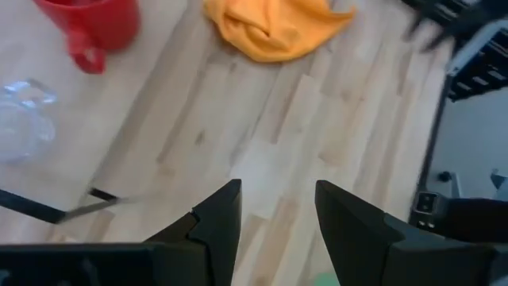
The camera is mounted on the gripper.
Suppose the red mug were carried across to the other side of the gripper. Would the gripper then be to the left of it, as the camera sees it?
Yes
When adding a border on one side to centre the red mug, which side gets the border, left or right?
Left
